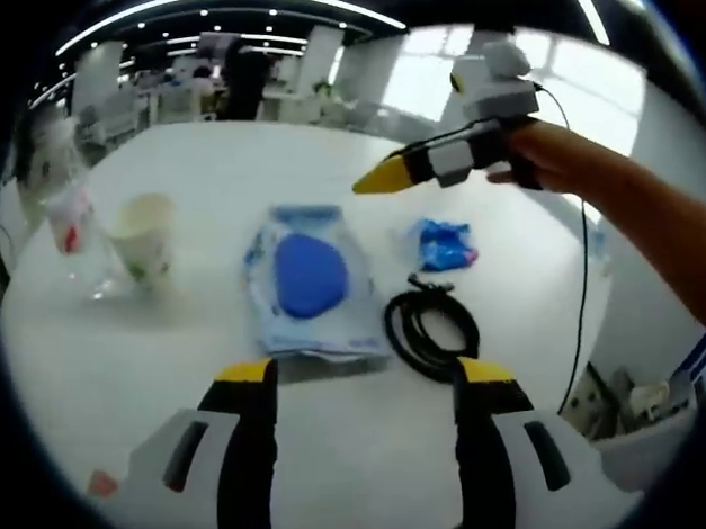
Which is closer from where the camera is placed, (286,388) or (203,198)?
(286,388)

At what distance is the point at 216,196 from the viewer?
32.3cm

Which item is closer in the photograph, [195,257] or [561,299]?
[195,257]

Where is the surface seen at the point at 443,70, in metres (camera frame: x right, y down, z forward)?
(1.285, -2.847, 2.444)

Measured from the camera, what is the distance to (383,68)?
356.1cm

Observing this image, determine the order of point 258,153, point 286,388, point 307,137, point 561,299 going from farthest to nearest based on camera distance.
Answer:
point 307,137 → point 258,153 → point 561,299 → point 286,388

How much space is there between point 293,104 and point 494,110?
306.8cm

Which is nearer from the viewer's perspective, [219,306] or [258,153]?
[219,306]

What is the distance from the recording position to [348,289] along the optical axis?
0.778 feet

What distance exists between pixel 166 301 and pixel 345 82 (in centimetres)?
648.2

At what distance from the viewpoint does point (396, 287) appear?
27.2 centimetres

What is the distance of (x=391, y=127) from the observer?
2.336 meters

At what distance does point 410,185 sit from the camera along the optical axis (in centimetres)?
20.5

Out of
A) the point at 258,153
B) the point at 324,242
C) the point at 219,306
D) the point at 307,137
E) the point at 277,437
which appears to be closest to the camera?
the point at 277,437

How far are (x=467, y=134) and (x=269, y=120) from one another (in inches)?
122.82

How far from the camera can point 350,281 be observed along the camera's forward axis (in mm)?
247

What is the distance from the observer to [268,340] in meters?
0.171

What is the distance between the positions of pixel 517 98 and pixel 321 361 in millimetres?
273

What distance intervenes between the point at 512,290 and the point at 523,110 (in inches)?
11.74

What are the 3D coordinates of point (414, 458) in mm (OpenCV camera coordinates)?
(44, 146, 130)

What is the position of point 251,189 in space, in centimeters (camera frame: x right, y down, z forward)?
(-17.1, -12.5, 36.2)

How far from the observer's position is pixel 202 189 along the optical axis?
329 millimetres

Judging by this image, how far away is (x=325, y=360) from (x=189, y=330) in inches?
4.74
